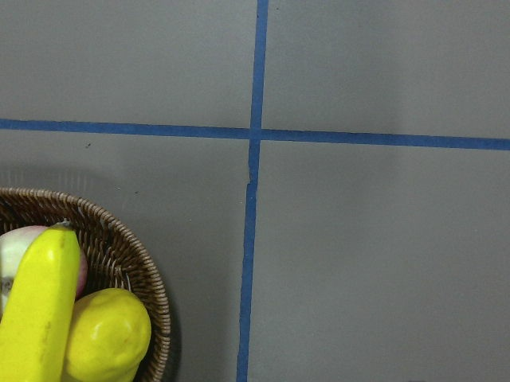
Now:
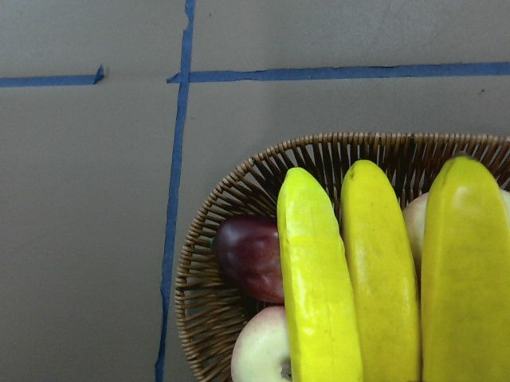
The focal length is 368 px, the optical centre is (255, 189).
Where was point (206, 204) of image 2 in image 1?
out of view
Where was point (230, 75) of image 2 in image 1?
out of view
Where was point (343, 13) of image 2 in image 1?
out of view
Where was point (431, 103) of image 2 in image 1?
[53, 154]
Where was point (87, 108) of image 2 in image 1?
out of view
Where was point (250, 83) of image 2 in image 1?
out of view
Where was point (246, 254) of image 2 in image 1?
out of view
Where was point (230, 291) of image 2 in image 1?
out of view
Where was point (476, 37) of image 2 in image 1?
[86, 101]
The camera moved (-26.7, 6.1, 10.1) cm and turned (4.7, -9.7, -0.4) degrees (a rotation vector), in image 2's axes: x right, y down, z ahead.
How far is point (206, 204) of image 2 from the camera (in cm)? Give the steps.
Same point in image 1: out of view, so can't triangulate
Estimated depth ≈ 27.1 cm
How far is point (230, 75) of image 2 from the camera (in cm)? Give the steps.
Same point in image 1: out of view, so can't triangulate
Estimated depth ≈ 32.3 cm
